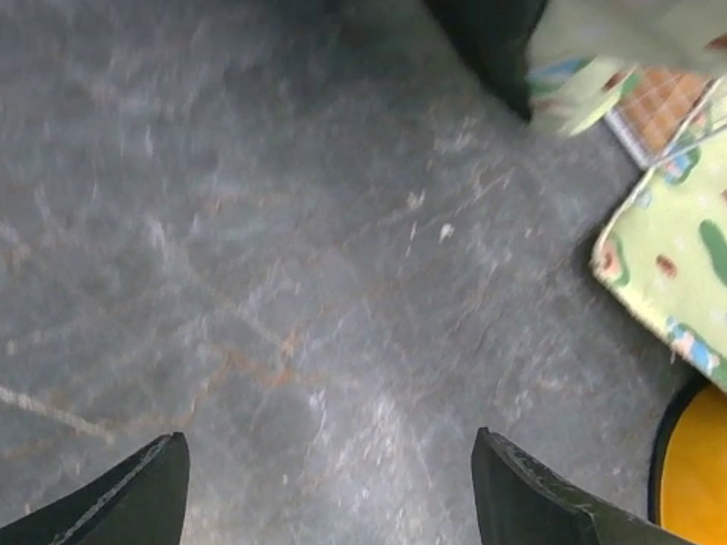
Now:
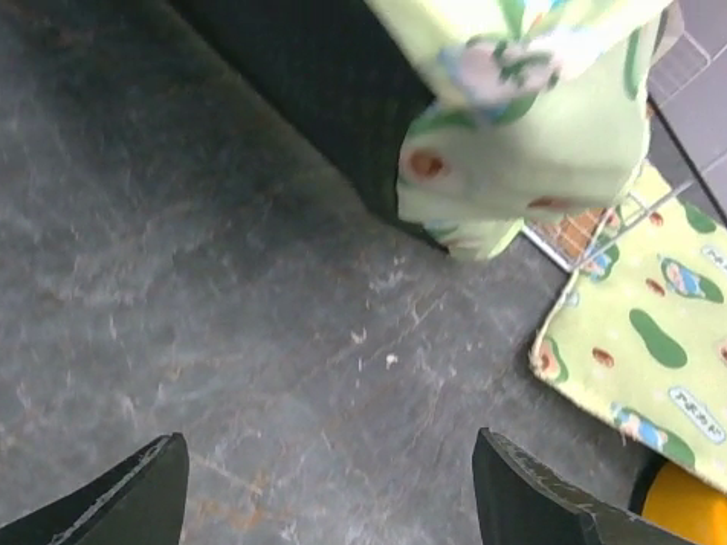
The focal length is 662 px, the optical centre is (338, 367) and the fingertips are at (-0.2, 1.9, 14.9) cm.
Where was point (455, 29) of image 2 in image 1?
out of view
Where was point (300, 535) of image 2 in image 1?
[328, 403]
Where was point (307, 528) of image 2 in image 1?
[336, 397]
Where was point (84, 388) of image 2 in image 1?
[112, 205]
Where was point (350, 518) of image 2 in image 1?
[382, 393]
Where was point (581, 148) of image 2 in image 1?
out of view
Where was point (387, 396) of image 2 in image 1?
[436, 270]
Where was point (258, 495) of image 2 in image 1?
[290, 354]
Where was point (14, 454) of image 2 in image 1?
[27, 267]
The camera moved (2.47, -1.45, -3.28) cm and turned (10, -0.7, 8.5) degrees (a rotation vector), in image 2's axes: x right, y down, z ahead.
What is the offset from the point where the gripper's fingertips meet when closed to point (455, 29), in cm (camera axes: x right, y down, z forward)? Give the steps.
In image 1: out of view, so can't triangulate
Estimated depth ≈ 13.0 cm
Right of the camera = (x − centre x) × depth / focal length = (455 − 338) × 13.0 / 662 = 2.3 cm
Down from the camera = (y − centre y) × depth / focal length = (29 − 367) × 13.0 / 662 = -6.6 cm
Offset = (right, down, depth) − fingertips = (2.3, -6.6, 13.0) − (-0.2, 1.9, 14.9) = (2.5, -8.5, -1.9) cm
Between the fingers? no
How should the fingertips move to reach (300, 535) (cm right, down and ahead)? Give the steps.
In image 1: (328, 403)
Lens distortion: small
With the camera's turn undone = (328, 403) rotated by (-10, 0.7, -8.5) degrees = (350, 521)
Parallax in x = 350 − 300 = 50 px
Pixels from centre = 350 − 338 = 12 px
Depth = (focal length × move right − pixels from centre × move ahead) / parallax = (662 × 2.47 − 12 × (-3.28)) / 50 = (1635.14 − (-39.36)) / 50 = 1674.5 / 50 = 33.5 cm
Right of the camera = (x − centre x) × depth / focal length = (300 − 338) × 33.5 / 662 = -1.9 cm
Down from the camera = (y − centre y) × depth / focal length = (535 − 367) × 33.5 / 662 = 8.5 cm
Offset = (right, down, depth) − fingertips = (-1.9, 8.5, 33.5) − (-0.2, 1.9, 14.9) = (-1.7, 6.6, 18.6) cm
Between the fingers? no
